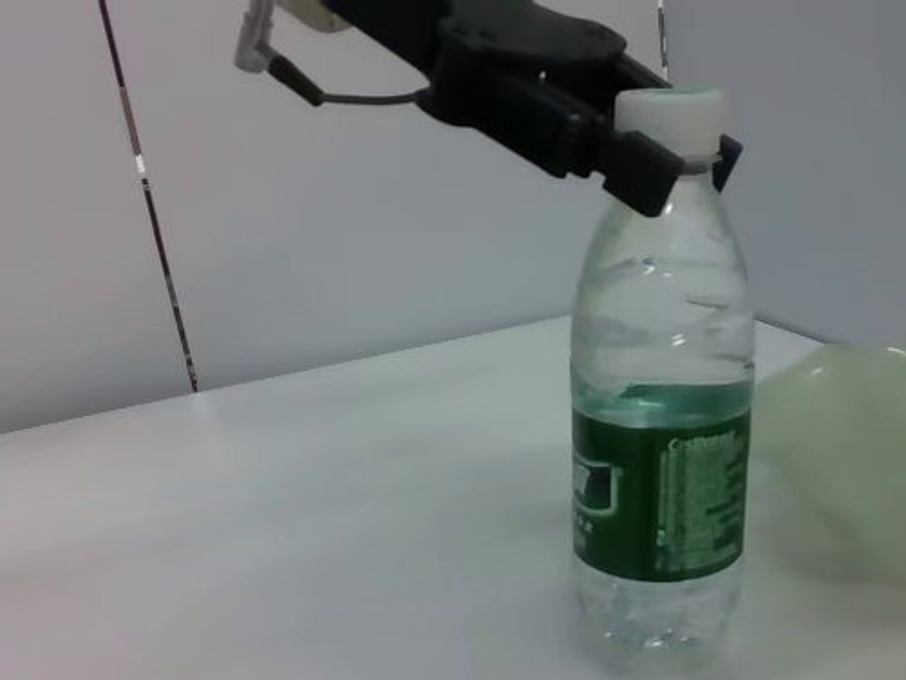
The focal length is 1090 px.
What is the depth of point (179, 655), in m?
0.446
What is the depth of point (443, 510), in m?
0.558
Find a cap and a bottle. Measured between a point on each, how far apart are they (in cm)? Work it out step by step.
Cap: pixel (680, 118), depth ≈ 33.2 cm
Bottle: pixel (664, 324), depth ≈ 34.2 cm
Difference across the image ≈ 6.1 cm
Depth difference = 34.2 − 33.2 = 1.0 cm
Straight-line distance = √(difference across the image² + depth difference²) = √(6.1² + 1.0²) = 6.2 cm
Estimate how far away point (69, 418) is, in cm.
78.3
